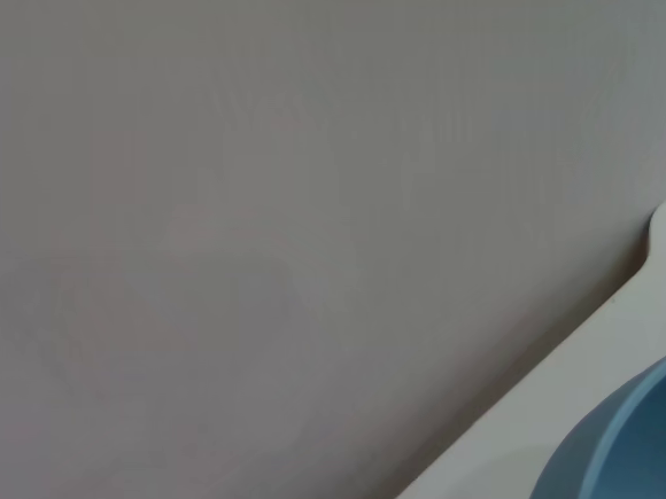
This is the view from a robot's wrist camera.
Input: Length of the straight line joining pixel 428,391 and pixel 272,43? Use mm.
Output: Close to 232 millimetres.
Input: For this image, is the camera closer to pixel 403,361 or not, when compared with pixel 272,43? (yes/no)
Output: no
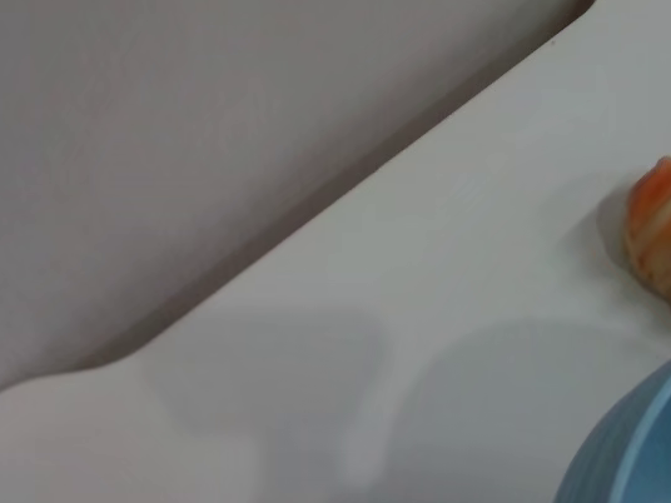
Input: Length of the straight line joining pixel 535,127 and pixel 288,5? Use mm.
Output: Close to 153 millimetres.
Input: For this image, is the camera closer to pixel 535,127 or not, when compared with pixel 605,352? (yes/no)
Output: no
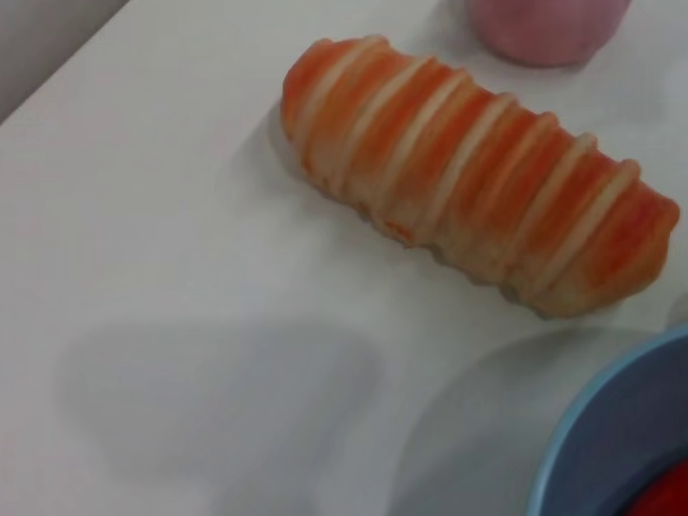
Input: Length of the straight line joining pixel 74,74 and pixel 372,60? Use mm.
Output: Close to 127 millimetres.
